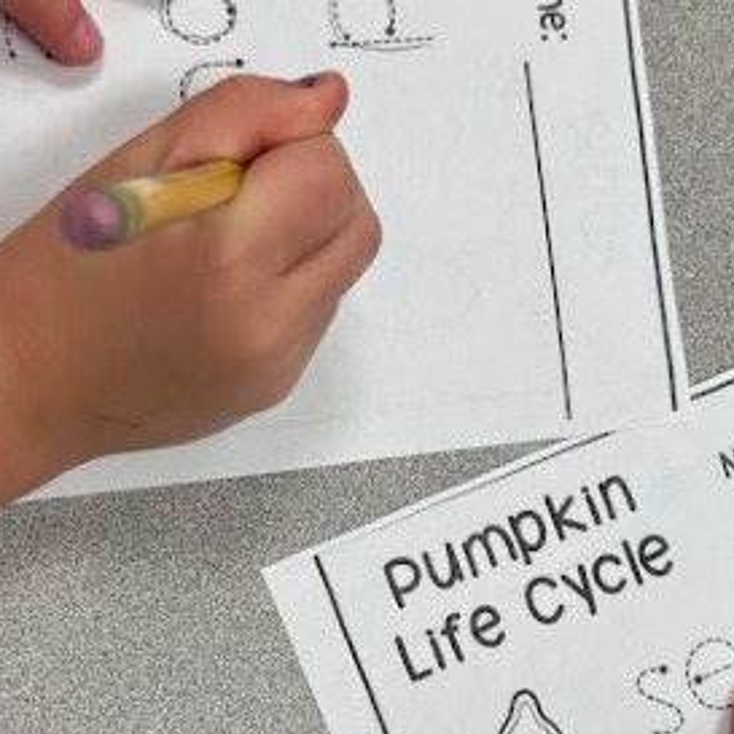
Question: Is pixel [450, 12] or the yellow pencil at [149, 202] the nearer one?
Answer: the yellow pencil at [149, 202]

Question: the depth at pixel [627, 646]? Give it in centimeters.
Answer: 52.4 centimeters

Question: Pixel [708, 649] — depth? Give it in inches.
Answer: 20.8 inches

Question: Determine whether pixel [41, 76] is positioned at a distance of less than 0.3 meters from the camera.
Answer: no

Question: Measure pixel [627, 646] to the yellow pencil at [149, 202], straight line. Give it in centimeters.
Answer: 17.5 centimeters

